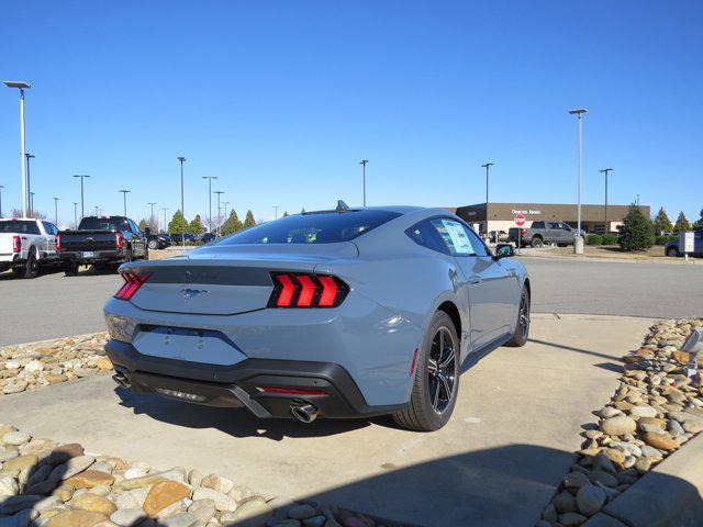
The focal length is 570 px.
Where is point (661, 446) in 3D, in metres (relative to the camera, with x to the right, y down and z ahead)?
(1.82, 1.07, 3.36)

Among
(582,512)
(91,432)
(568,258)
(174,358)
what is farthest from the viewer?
(568,258)

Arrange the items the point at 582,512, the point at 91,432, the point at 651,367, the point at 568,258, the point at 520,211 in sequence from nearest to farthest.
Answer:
the point at 582,512, the point at 91,432, the point at 651,367, the point at 568,258, the point at 520,211

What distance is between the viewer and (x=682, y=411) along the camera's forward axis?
13.2 feet

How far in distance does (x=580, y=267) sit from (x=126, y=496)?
21.2 m

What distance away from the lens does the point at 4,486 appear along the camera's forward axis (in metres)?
2.89

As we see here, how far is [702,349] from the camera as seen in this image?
543 centimetres

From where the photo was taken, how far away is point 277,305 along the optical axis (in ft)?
9.53

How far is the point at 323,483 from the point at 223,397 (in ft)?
2.22

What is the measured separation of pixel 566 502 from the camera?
2680 mm

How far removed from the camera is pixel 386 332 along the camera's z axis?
3.06 meters

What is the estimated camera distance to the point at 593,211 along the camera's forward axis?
76938 mm

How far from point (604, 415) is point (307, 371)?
2.25 m

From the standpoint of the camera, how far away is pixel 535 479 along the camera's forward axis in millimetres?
2953

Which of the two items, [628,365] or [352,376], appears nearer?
[352,376]

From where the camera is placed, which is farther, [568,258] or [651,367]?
[568,258]

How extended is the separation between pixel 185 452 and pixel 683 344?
16.7ft

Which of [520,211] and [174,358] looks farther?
[520,211]

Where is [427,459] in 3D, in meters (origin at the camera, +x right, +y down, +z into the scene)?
(0.43, 1.10, 3.20)

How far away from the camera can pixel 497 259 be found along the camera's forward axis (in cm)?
523

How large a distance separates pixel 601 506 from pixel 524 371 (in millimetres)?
2567

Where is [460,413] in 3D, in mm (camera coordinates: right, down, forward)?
(766, 1050, 4008)

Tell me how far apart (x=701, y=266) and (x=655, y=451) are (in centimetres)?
2383
